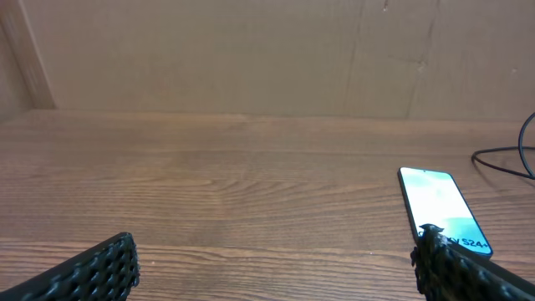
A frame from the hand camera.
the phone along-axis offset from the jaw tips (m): 0.214
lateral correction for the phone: right
